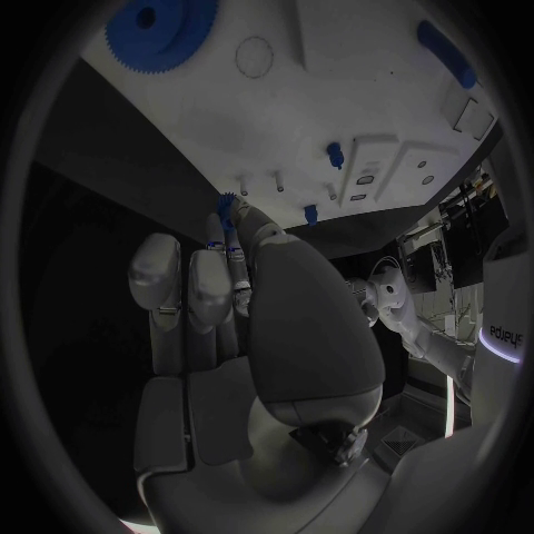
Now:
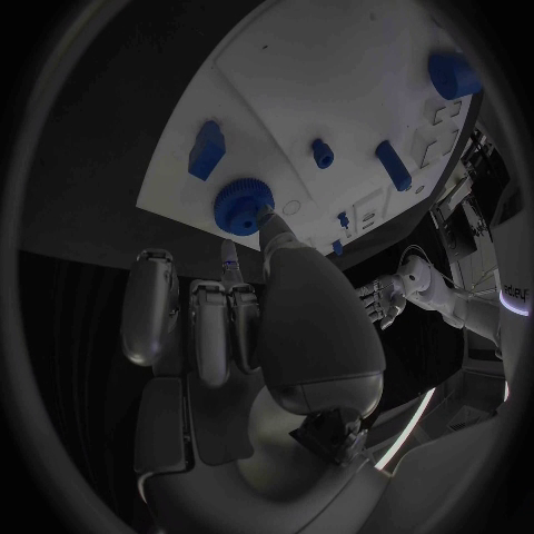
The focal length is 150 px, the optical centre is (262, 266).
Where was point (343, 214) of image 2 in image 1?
[337, 146]
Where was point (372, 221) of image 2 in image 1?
[364, 193]
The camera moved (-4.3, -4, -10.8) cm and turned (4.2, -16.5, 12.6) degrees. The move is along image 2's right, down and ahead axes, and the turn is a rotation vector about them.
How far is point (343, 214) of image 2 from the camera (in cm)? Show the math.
Same point in image 1: (337, 146)
Lens distortion: too large to triangulate
Estimated depth ≈ 21.2 cm
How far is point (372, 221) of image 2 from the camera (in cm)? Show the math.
Same point in image 1: (364, 193)
Lens distortion: too large to triangulate
Estimated depth ≈ 25.1 cm
